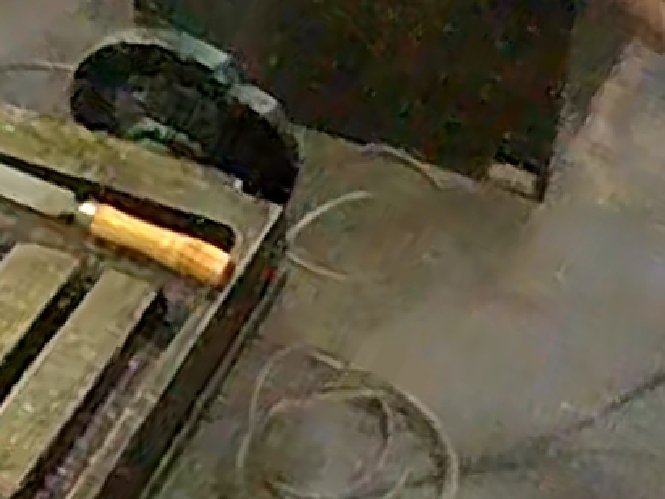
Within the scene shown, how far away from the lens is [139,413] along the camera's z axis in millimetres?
548

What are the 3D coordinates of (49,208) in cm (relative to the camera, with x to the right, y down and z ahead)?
(-14.9, -2.2, 63.2)

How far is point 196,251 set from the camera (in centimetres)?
59.8

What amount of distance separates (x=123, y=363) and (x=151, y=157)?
129 mm

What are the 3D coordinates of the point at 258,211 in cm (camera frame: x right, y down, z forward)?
(-4.0, -2.0, 62.7)

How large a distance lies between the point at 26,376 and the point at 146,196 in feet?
0.417

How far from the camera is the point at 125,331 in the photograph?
23.09 inches

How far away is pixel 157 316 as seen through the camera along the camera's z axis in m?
0.600

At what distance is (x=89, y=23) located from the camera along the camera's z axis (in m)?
2.275

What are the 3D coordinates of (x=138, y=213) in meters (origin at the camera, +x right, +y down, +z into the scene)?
(-0.103, -0.020, 0.635)

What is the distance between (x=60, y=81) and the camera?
2.195 meters

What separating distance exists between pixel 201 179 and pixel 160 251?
5.9 cm

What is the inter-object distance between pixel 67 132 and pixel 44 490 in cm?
22.2

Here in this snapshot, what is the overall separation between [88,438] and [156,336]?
0.065 meters

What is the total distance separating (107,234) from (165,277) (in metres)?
0.037

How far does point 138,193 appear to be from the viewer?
63.8 cm

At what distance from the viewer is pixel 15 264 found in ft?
1.975

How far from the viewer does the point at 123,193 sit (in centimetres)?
63.6
